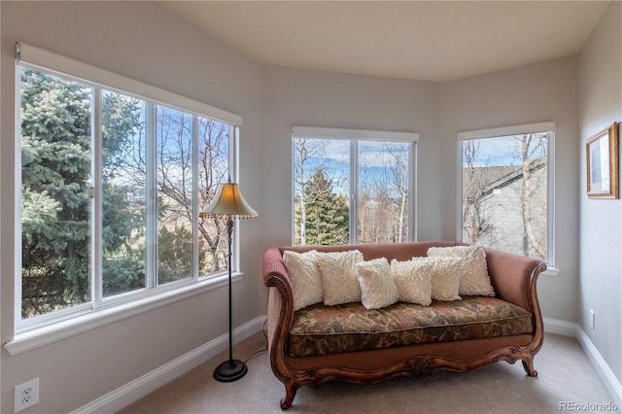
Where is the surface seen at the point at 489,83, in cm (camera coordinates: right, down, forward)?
(193, -134, 304)

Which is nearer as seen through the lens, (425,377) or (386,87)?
(425,377)

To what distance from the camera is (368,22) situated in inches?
84.7

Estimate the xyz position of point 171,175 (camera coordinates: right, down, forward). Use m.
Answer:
(-1.05, -0.24, 2.12)

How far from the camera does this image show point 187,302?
2.13 meters

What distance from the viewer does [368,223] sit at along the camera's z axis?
10.3 ft

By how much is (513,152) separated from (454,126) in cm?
65

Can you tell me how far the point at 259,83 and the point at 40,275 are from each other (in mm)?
2302

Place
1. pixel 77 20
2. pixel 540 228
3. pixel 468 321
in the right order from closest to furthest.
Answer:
pixel 77 20 < pixel 468 321 < pixel 540 228

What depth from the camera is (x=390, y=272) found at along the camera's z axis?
223 cm

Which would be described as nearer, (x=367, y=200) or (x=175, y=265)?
(x=175, y=265)

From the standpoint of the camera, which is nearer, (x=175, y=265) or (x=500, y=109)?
(x=175, y=265)

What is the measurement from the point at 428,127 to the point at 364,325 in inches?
96.3

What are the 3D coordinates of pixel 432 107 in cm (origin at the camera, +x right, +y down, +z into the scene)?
(142, -116, 328)

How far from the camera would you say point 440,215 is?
3.29 metres

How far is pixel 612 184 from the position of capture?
1.83 meters

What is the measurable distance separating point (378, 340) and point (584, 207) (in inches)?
87.6

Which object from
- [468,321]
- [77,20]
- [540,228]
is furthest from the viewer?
[540,228]

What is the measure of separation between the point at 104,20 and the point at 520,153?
3.67 m

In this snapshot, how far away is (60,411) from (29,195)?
3.73 feet

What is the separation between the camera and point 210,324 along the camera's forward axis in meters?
2.31

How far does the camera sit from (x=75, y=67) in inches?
60.0

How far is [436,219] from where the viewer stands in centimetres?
329
